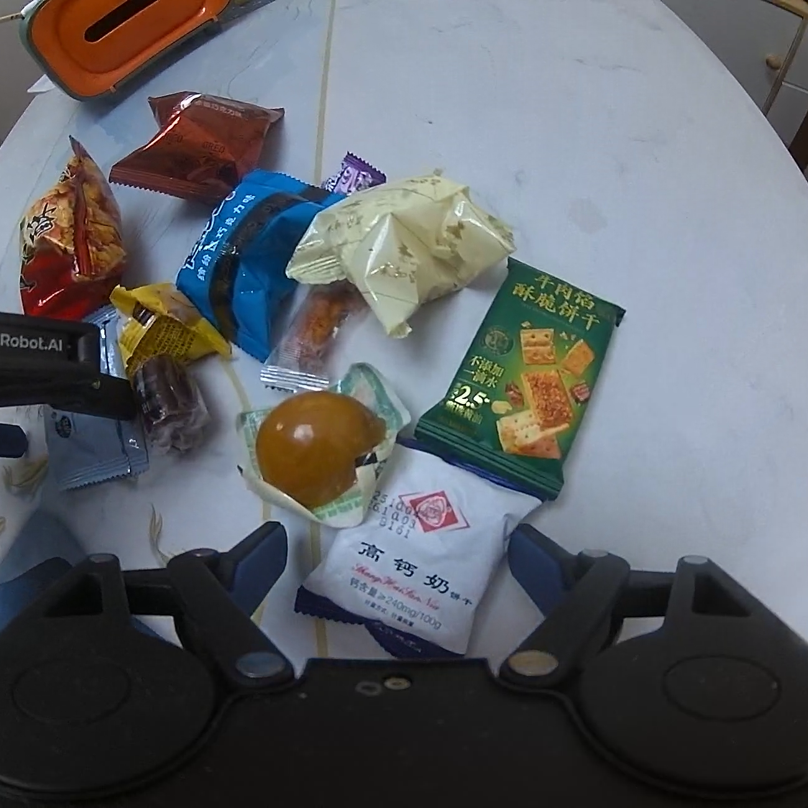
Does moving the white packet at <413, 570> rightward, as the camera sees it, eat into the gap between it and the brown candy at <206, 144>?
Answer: No.
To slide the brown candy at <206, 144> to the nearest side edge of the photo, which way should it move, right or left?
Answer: Left.
